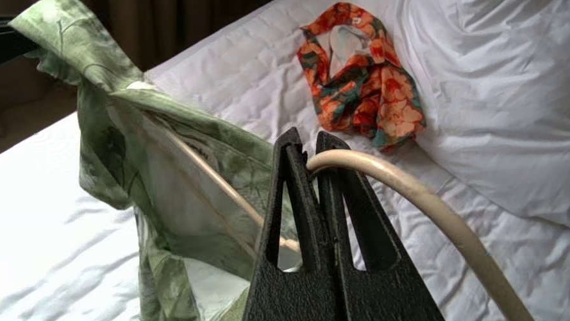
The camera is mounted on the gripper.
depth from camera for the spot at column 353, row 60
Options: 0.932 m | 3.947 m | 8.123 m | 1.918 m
0.932 m
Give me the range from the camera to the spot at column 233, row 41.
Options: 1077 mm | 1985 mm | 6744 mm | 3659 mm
1077 mm
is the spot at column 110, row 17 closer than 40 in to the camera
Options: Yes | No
No
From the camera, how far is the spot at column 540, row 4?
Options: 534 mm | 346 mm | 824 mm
824 mm
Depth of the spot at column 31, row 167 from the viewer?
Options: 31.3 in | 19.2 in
31.3 in
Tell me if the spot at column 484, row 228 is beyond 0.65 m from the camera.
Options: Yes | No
Yes
